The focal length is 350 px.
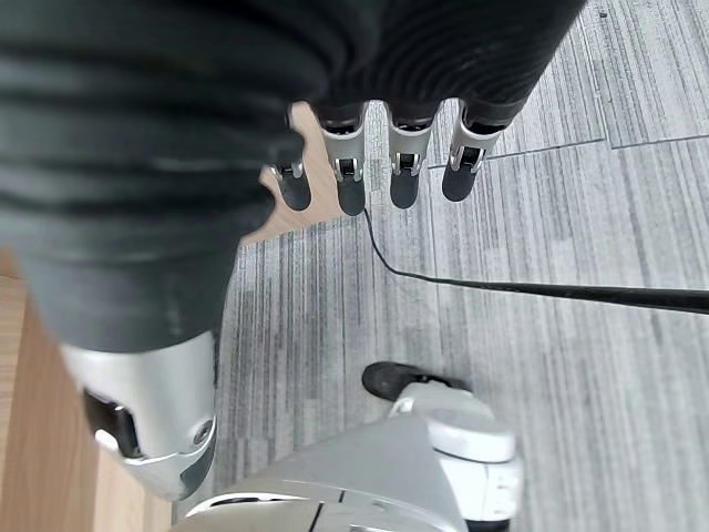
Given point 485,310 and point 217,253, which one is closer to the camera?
point 217,253

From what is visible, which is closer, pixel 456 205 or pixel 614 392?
pixel 614 392

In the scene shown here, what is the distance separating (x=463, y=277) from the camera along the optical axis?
62.8 cm

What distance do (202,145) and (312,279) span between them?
654 millimetres

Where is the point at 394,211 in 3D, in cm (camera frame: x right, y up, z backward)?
(11.3, 14.2, -68.9)

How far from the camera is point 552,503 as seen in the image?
526 mm

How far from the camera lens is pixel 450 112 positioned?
2.308 ft

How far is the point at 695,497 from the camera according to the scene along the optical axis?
0.485 meters

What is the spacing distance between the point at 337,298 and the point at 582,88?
0.598 metres

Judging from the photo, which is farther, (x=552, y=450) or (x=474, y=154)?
(x=552, y=450)

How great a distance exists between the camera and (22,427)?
691 mm

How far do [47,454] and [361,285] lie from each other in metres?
0.675

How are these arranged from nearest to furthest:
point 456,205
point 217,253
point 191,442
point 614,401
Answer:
1. point 217,253
2. point 191,442
3. point 614,401
4. point 456,205

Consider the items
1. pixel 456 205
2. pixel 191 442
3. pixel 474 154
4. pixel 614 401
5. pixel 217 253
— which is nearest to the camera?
pixel 217 253

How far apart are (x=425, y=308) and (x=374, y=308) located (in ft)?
0.304

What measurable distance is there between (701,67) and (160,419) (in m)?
0.963

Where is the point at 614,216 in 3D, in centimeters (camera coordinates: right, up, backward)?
(46.0, 11.1, -58.5)

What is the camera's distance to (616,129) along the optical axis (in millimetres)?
618

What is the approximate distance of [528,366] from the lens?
0.571 metres

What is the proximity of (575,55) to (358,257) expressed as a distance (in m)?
0.560

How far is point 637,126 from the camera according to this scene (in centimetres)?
61.2

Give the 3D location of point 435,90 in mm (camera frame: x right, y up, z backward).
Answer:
(22, 43, -78)

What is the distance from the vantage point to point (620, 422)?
524 millimetres
